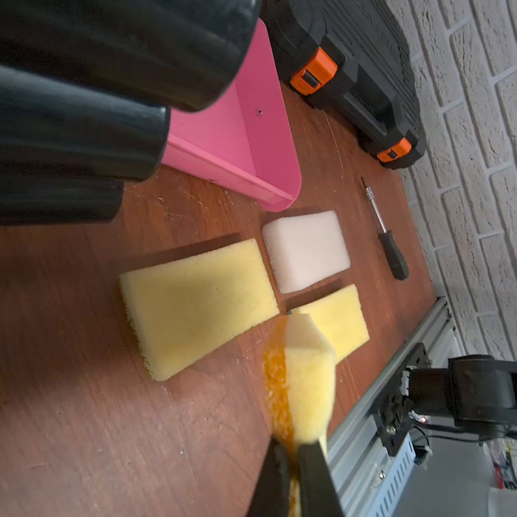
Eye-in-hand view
To push the yellow sponge located at (x=194, y=300) toward the screwdriver located at (x=395, y=257), which side of the yellow sponge located at (x=194, y=300) does my hand go on, left or right, from the camera's view?
Answer:
left
Which has fewer pixel columns between it and the image's left edge: the screwdriver located at (x=395, y=257) or the yellow sponge located at (x=194, y=300)?
Answer:
the yellow sponge
If a hook dragged the black tool case located at (x=355, y=29) horizontally until it lined up with the picture's centre, would it move left or right?
Answer:
left
Drag the black tool case located at (x=355, y=29) horizontally toward the nearest side edge of the frame. Which of its sides is at the front, left or right?
Answer:
right
